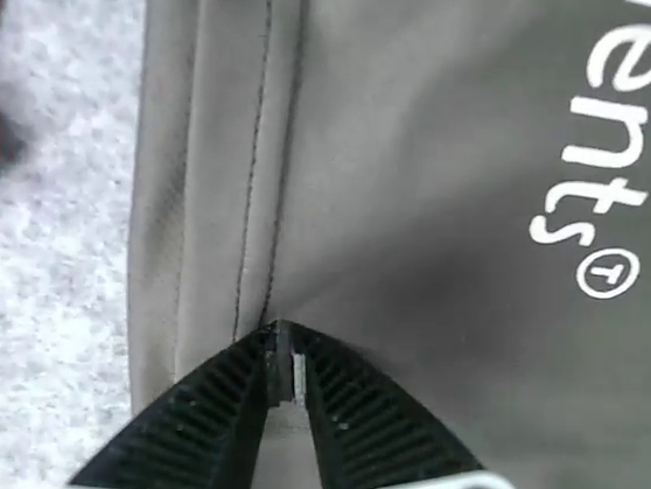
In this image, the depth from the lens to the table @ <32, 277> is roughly 4.4 inches.
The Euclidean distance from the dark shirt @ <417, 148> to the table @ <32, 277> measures 3.3 inches.
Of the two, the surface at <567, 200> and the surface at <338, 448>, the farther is the surface at <567, 200>.
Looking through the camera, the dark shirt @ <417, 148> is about 4.0 inches away.
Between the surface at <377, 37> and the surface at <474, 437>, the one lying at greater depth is the surface at <474, 437>.
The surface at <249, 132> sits 3.9 inches from the camera.
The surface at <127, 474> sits 3.1 inches from the camera.
